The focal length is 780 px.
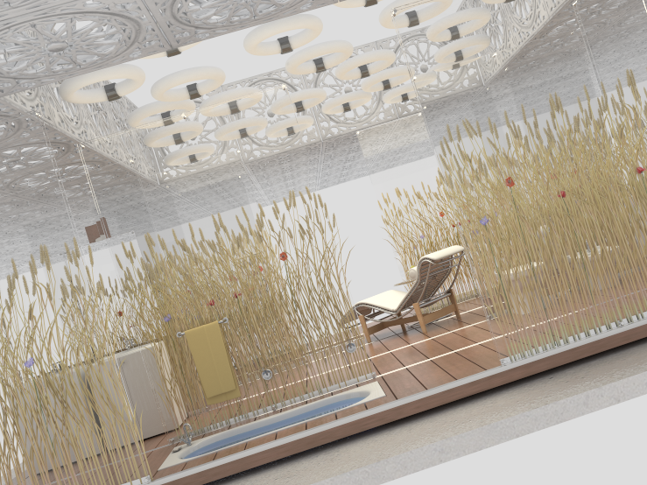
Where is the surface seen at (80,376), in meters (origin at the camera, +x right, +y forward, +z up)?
(-1.61, 5.25, -0.88)

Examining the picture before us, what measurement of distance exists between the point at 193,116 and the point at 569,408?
3829mm

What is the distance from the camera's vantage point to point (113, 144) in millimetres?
6560

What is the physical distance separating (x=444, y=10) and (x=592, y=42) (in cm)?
108

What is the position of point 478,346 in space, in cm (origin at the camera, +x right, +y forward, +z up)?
(130, 647, -87)

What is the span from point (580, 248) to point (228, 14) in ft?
9.44

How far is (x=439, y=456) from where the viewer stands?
4.61m

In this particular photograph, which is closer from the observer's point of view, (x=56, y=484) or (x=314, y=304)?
(x=56, y=484)

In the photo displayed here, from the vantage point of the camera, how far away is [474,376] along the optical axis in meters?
5.33

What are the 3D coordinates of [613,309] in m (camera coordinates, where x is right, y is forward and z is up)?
(2.03, 5.34, -0.47)

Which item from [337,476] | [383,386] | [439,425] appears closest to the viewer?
[337,476]

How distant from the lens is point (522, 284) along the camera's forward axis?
5332 millimetres

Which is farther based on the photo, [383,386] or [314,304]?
[314,304]

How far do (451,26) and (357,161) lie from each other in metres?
10.1

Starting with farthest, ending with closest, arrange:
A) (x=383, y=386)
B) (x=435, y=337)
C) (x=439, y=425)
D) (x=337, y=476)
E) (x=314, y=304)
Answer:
(x=435, y=337) > (x=314, y=304) > (x=383, y=386) > (x=439, y=425) > (x=337, y=476)

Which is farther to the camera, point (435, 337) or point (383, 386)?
point (435, 337)

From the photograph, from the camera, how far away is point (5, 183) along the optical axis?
208 inches

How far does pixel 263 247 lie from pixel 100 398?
6.26 feet

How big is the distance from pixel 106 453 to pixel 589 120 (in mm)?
4011

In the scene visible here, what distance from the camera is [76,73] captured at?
5.41 metres

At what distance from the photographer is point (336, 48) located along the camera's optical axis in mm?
7578

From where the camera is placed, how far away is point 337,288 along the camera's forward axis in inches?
258

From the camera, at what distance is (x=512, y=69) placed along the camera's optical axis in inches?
212
